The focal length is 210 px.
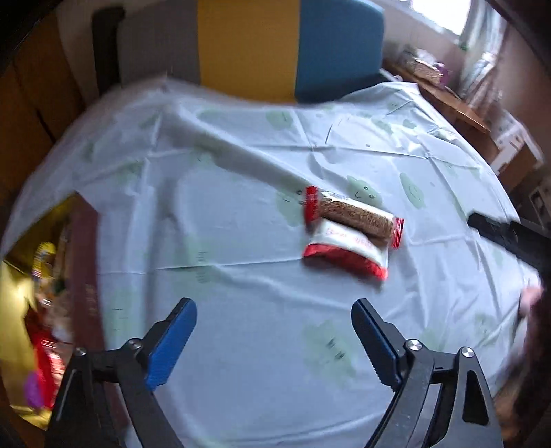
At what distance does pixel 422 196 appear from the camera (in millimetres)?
263

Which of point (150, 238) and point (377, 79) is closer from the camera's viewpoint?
point (150, 238)

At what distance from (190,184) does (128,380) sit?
23.0cm

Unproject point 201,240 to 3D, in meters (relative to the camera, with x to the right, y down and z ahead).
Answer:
(-0.073, -0.001, 0.207)

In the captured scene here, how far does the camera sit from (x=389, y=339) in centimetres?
7.0

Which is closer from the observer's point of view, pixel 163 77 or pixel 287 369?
pixel 287 369

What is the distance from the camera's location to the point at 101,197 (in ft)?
0.752

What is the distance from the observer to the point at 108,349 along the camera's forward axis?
145 mm

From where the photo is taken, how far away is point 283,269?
200 millimetres

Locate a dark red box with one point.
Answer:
[86, 275]

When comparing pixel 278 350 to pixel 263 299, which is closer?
pixel 278 350

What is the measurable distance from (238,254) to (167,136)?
23.6cm

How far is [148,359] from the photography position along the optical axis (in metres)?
0.058

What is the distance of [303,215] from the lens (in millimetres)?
230

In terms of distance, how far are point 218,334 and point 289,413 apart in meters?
0.095

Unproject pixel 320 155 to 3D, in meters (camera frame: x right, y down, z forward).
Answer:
(0.067, -0.120, 0.277)

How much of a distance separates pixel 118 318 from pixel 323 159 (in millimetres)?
320

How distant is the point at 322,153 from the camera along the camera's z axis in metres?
0.281
